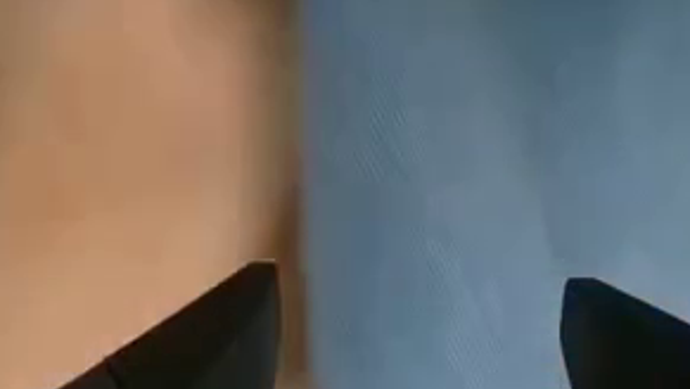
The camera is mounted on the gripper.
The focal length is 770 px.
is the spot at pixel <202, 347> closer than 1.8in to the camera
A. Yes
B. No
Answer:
B
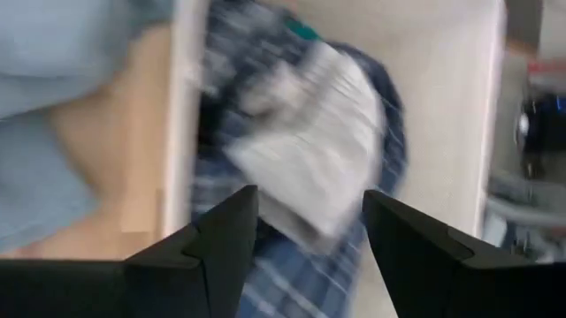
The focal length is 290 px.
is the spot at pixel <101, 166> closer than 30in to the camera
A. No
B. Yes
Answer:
B
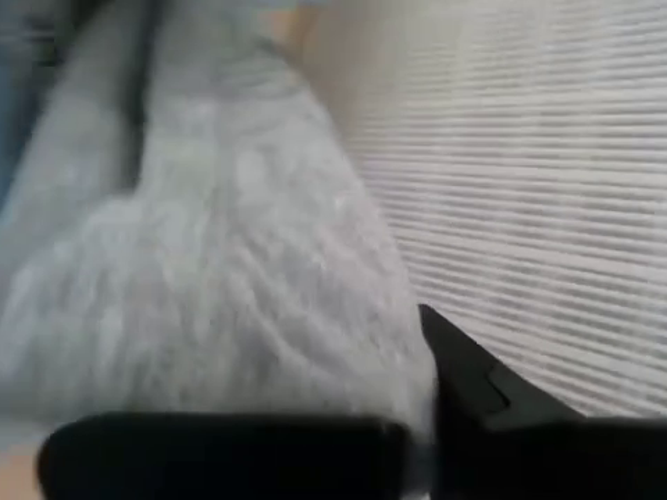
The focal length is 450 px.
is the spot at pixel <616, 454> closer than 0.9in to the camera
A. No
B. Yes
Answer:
A
